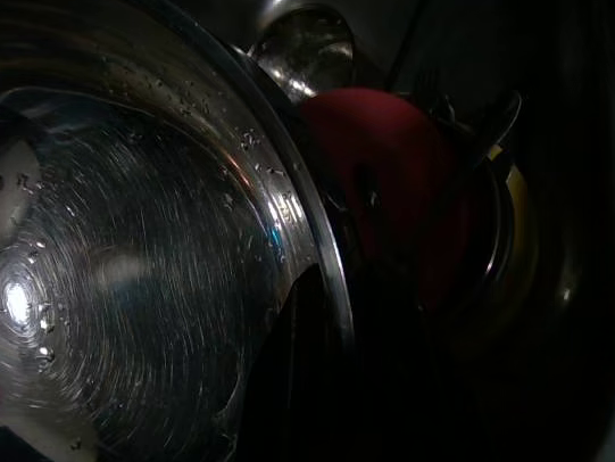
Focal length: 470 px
Q: Figure out whether the spot at (x=113, y=389) or the spot at (x=264, y=319) is nearer the camera.
A: the spot at (x=264, y=319)
Q: Of the spot at (x=382, y=168) and the spot at (x=157, y=419), which has the smaller depth?
A: the spot at (x=157, y=419)
Q: Estimate depth: the spot at (x=458, y=182). I need it in cm.
A: 31.1 cm
Q: the depth at the spot at (x=183, y=338)? I need it in cm.
A: 12.8 cm
Q: What's the distance to the spot at (x=395, y=146) from the camera position? I need it in cm.
A: 34.3 cm
